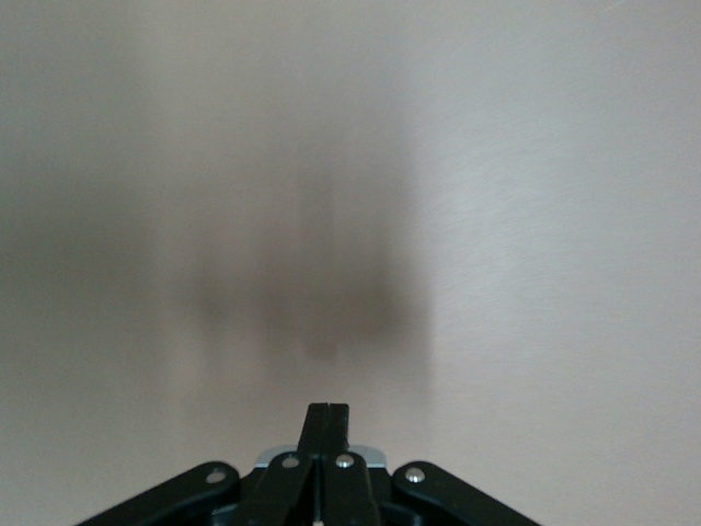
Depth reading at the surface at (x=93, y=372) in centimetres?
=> 21.1 cm or so.
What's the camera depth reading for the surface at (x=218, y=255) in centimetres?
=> Estimated at 19.6 cm.
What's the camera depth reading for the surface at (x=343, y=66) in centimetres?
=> Close to 17.8 cm.
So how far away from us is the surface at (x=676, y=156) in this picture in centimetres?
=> Somewhere near 16.9 cm.
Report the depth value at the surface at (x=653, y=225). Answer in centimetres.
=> Its depth is about 17.4 cm.
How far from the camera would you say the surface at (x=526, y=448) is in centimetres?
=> Roughly 19.6 cm from the viewpoint.
